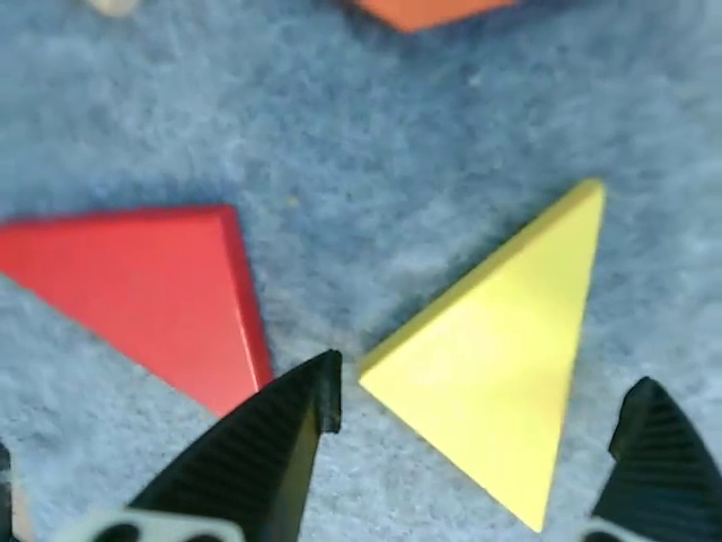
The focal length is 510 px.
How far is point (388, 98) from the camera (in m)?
0.102
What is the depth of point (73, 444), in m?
0.159
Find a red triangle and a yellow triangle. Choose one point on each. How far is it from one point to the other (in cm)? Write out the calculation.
Red triangle: pixel (159, 281), depth ≈ 11.8 cm
Yellow triangle: pixel (475, 373), depth ≈ 11.7 cm
Difference in the image plane ≈ 7.6 cm
Depth difference = 11.8 − 11.7 = 0.1 cm
Total distance = √(difference in the image plane² + depth difference²) = √(7.6² + 0.1²) = 7.6 cm
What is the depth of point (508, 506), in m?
0.134
